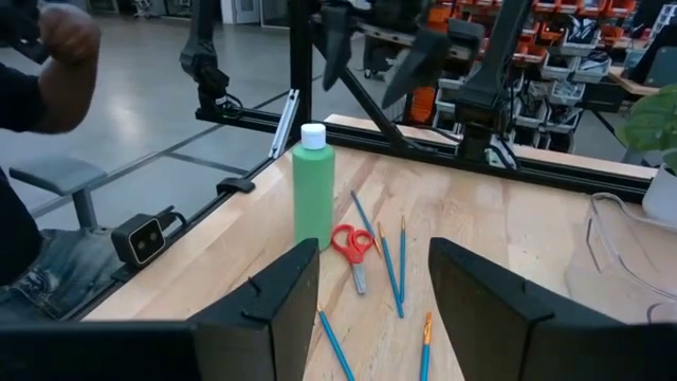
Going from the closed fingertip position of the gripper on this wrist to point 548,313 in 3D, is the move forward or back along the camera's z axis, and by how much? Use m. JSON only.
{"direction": "back", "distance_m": 0.050}

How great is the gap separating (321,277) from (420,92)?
2460 millimetres

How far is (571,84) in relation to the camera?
1902 mm

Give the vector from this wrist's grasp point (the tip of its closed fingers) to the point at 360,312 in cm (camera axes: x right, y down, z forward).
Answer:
(1.1, 11.2, 26.0)

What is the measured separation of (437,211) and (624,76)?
6.877 ft

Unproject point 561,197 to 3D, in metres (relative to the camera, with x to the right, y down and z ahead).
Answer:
(0.391, 0.010, 0.598)

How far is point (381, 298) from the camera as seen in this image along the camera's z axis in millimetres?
386

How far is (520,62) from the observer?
6.247 ft

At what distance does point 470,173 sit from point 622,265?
373 mm

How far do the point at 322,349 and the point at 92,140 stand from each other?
316.3 centimetres

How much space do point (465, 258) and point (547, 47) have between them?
2.212 meters

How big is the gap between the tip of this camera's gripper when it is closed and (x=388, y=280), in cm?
31.8

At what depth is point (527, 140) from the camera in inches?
83.78

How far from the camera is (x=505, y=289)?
69 millimetres

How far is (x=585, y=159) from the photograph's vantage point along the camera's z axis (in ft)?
2.373

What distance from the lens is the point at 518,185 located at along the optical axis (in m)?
0.629

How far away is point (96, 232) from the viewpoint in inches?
27.87

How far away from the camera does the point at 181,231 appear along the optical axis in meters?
0.469

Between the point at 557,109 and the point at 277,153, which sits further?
the point at 557,109

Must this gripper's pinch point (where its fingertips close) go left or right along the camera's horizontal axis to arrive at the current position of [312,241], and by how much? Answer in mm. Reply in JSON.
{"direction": "left", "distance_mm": 19}

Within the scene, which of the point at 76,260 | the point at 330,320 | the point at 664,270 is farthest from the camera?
the point at 76,260

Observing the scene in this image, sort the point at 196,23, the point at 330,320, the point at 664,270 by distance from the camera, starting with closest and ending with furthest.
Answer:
the point at 330,320 → the point at 664,270 → the point at 196,23

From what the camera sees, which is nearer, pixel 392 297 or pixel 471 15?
pixel 392 297

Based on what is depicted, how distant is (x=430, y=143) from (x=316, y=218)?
38.2 centimetres

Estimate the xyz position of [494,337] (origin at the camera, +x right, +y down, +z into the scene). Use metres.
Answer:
(0.031, 0.029, 0.069)

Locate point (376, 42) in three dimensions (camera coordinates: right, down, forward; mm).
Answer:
(39, -161, 367)

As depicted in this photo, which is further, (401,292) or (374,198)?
(374,198)
